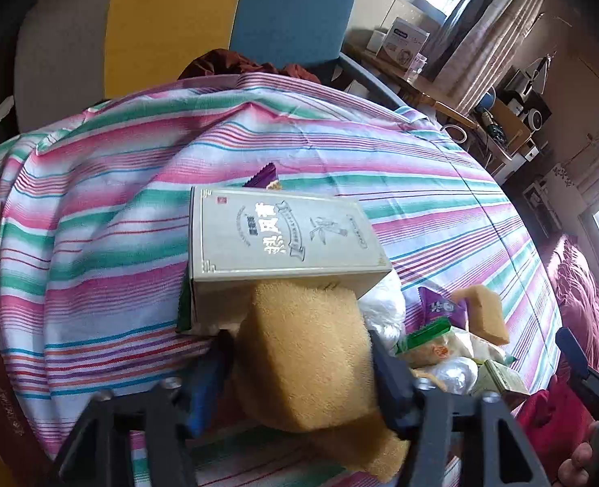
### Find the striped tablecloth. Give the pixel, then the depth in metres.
<99, 236>, 0.14 metres

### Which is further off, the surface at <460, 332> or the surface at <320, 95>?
The surface at <320, 95>.

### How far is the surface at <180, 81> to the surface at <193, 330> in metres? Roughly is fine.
0.34 metres.

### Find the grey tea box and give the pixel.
<282, 240>

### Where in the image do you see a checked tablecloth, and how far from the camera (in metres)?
No checked tablecloth in view.

